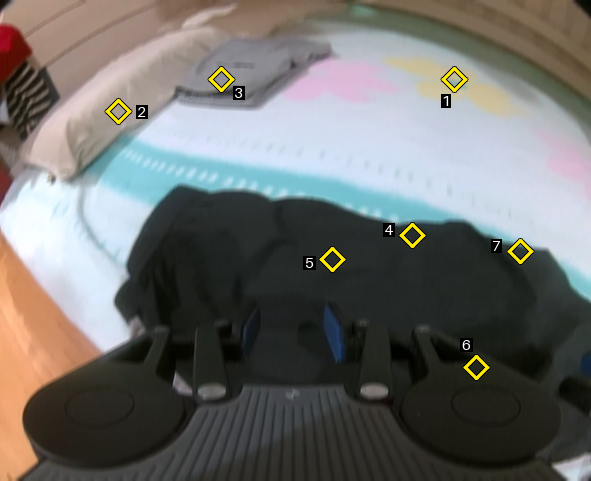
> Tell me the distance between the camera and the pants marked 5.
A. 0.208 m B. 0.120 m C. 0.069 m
A
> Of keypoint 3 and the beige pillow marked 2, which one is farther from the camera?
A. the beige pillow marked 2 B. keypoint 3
B
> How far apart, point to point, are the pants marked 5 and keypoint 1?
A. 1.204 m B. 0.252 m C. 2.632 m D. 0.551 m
D
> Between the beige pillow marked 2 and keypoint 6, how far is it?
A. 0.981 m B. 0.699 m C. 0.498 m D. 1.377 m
C
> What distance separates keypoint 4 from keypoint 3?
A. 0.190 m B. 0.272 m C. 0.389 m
C
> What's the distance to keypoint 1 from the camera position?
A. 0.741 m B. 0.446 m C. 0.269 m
B
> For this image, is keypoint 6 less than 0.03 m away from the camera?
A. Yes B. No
B
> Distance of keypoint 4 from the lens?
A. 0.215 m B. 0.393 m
A
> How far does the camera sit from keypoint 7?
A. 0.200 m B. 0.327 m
A
